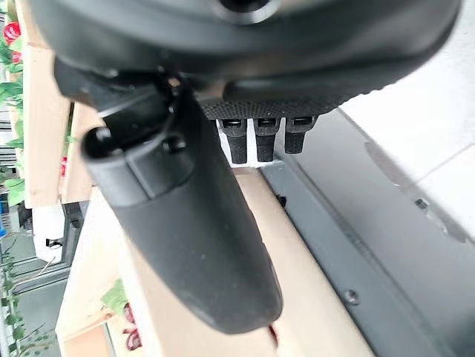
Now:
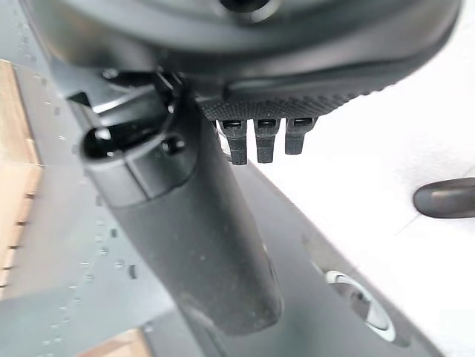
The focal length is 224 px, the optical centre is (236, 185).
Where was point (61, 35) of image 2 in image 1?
on the gripper
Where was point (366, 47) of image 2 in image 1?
on the gripper
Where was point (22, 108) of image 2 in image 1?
hidden
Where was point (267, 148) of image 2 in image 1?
on the gripper
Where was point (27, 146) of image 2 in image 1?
hidden
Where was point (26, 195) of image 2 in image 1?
hidden
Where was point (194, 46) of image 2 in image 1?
on the gripper
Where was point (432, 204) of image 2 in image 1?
out of view
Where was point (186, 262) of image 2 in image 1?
on the gripper
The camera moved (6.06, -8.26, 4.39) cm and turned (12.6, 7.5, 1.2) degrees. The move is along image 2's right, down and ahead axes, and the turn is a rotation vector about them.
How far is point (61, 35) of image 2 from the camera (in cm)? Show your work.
Match in image 1: it moves with the camera, so can't triangulate
Estimated depth ≈ 4.3 cm
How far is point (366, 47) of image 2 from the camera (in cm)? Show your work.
Match in image 1: it moves with the camera, so can't triangulate
Estimated depth ≈ 4.8 cm
